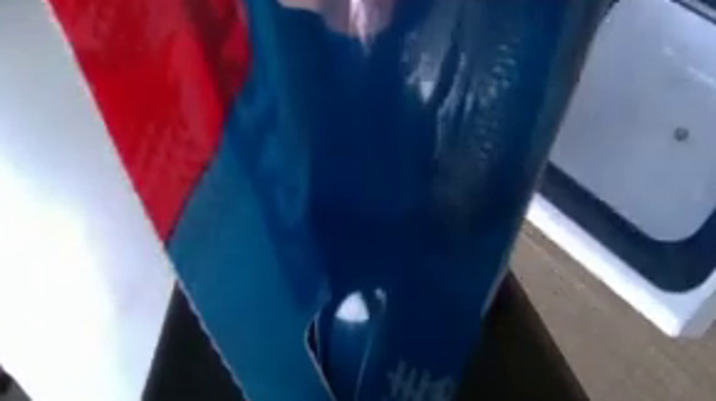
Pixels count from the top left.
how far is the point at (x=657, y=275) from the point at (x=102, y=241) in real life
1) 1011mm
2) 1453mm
2
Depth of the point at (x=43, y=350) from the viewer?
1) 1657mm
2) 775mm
1
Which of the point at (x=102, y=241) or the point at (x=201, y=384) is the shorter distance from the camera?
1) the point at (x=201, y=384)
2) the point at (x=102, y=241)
1
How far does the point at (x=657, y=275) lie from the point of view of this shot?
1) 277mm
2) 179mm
1
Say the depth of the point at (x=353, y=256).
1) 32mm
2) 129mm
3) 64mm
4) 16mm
3
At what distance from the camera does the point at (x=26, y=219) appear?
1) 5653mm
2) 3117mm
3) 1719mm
3
